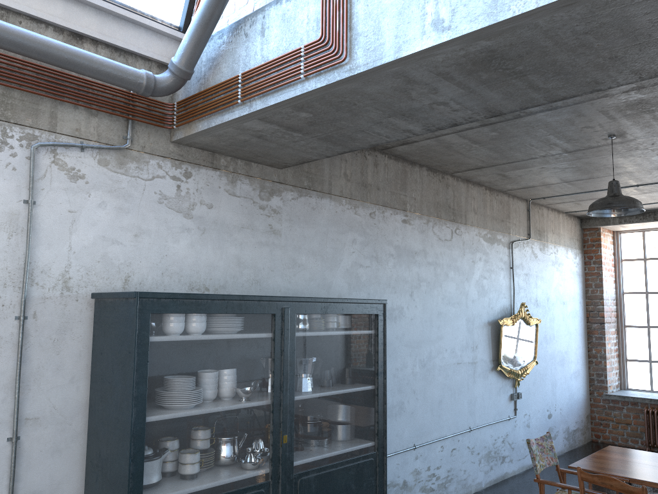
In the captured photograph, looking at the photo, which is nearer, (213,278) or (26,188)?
(26,188)

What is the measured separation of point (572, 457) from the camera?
8735 mm

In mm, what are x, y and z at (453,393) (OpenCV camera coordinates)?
(1488, 1748, 6782)

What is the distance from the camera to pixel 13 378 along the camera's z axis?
3345 mm

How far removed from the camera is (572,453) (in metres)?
8.98

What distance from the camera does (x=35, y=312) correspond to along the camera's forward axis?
11.3 feet

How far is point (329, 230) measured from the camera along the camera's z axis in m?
5.40

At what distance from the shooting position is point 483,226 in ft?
24.9

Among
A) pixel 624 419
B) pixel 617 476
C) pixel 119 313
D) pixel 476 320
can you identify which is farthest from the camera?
pixel 624 419

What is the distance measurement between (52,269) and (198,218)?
1144 mm

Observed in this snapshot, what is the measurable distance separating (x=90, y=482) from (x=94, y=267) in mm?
1331

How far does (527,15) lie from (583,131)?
11.1 feet

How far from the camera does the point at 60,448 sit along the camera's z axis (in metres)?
3.50

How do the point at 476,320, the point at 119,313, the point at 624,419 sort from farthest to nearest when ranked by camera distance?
the point at 624,419, the point at 476,320, the point at 119,313

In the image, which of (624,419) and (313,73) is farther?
(624,419)

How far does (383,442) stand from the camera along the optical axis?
485 cm

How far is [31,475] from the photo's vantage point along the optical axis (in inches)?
133

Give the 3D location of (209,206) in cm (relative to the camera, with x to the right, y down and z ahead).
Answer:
(-93, -31, 443)

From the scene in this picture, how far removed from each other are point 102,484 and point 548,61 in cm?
340

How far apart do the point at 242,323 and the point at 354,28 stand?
2.02m

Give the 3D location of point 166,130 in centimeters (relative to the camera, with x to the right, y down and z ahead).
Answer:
(-120, -85, 420)

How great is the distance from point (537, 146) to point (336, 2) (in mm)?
3524

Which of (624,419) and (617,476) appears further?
(624,419)
